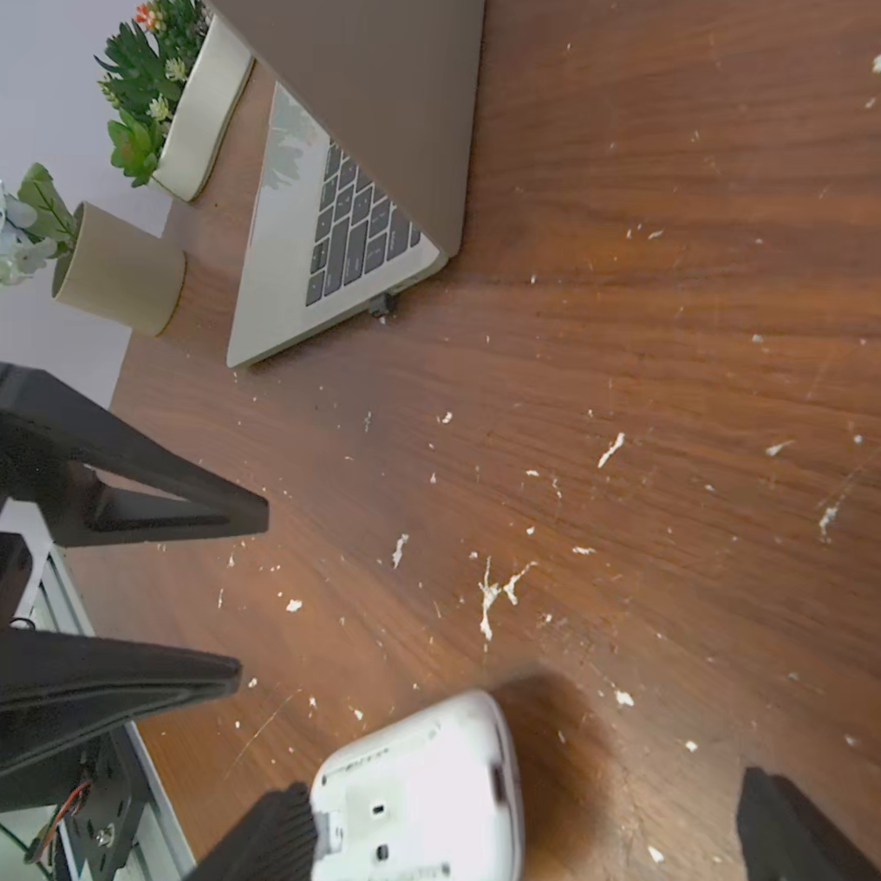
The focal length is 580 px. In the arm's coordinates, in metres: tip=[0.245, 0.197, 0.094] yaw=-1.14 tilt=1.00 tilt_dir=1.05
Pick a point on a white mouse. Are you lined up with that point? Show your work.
White mouse: pixel (419, 790)
Going straight down, the gripper lands at: (710, 767)
Offset right in the image ≈ -0.071 m
Offset up in the image ≈ -0.009 m
Image right, in the arm's axes = (cos(yaw), sin(yaw)) = (cos(-1.14), sin(-1.14)) = (0.418, -0.909)
Image up, in the arm's axes = (-sin(yaw), cos(yaw)) = (0.909, 0.418)
Move = offset right * image right + offset up * image up = -0.071 * (0.418, -0.909) + (-0.009) * (0.909, 0.418) = (-0.038, 0.061) m
Goal = tip + move = (0.245, 0.197) + (-0.038, 0.061) = (0.207, 0.258) m
Distance to move = sqrt((-0.038)^2 + 0.061^2) = 0.072 m
Lined up (within 0.02 m)? 0.072 >= 0.02, so no
